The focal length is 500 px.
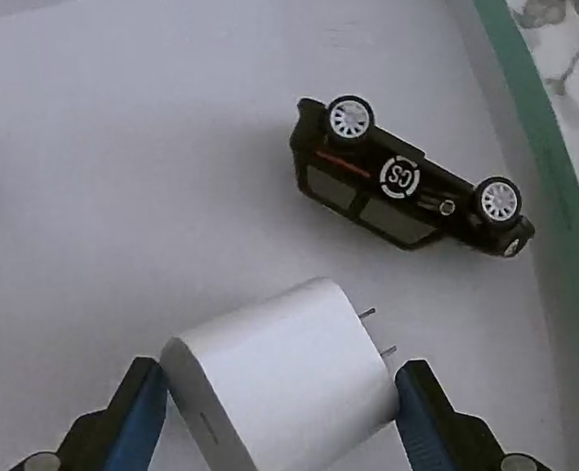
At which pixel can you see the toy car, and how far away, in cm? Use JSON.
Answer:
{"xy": [408, 181], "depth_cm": 12.6}

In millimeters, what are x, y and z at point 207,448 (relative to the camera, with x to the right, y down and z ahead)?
(-19, 49, 108)

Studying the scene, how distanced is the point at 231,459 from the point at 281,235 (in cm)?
7.1

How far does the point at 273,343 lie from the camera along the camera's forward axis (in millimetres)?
103

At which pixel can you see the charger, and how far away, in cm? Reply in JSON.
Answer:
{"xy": [291, 377], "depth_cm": 10.0}

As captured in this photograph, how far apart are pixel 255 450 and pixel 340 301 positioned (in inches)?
1.54

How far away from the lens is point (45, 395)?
0.133m

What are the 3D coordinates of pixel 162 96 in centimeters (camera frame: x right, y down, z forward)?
(-4.3, -4.7, 16.2)

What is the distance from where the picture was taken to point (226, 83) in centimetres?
16.5

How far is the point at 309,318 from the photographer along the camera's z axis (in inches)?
4.28

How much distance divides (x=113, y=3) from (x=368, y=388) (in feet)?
0.542

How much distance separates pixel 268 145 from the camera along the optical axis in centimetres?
15.9

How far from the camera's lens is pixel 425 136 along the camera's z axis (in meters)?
0.164

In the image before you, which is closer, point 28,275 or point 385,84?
point 28,275

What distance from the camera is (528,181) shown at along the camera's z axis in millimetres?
153

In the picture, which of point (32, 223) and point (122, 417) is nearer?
point (122, 417)

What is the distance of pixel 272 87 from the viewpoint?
16.6 cm

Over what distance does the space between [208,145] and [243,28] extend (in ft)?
0.163

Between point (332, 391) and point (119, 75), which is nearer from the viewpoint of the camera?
point (332, 391)
